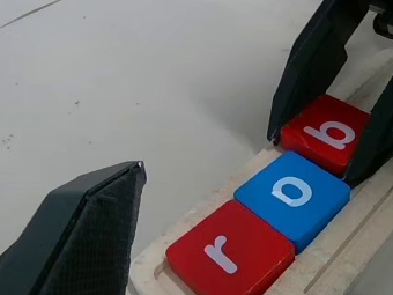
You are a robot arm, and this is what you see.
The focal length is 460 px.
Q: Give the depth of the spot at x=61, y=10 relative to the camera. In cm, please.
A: approx. 32.5 centimeters
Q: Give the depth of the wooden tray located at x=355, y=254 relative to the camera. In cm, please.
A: approx. 14.1 centimeters
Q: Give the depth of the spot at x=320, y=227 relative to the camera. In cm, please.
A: approx. 14.7 centimeters
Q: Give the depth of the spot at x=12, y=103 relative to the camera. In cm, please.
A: approx. 24.8 centimeters
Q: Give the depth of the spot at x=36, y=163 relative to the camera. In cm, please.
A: approx. 20.7 centimeters
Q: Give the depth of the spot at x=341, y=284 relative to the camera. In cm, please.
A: approx. 13.4 centimeters
